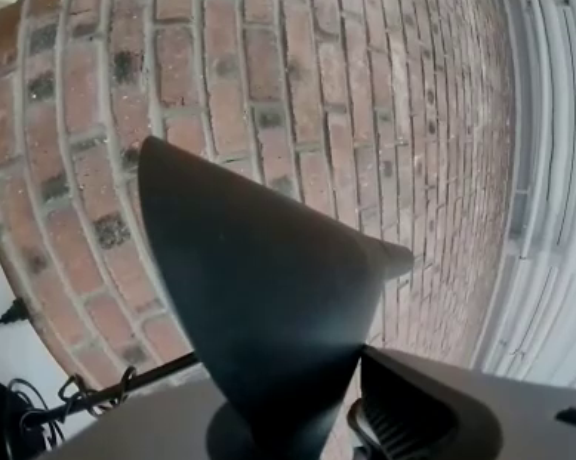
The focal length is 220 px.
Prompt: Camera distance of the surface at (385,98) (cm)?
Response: Maybe 37.6 cm.

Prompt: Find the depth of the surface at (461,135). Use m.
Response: Looks like 0.518 m.

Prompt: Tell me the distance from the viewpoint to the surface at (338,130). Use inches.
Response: The camera is 13.9 in from the surface at (338,130).

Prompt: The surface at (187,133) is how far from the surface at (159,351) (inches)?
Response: Around 11.9 in, point to point.

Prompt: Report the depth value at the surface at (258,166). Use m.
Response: It's about 0.314 m away.

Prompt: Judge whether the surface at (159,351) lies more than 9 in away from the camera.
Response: yep

